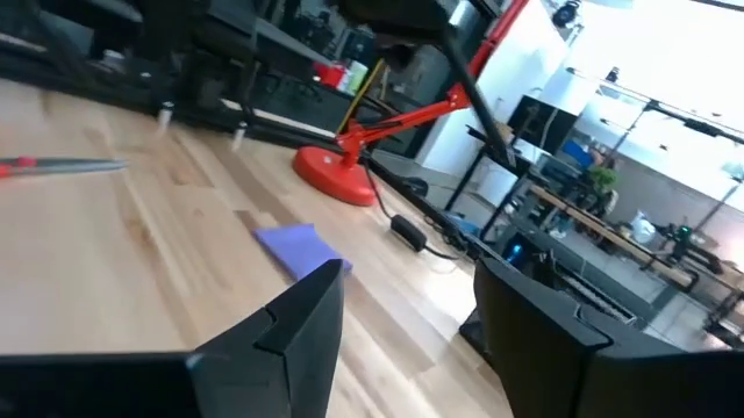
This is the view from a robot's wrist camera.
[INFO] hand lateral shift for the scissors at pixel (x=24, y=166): 27cm left
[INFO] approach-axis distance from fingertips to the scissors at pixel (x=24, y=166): 17cm
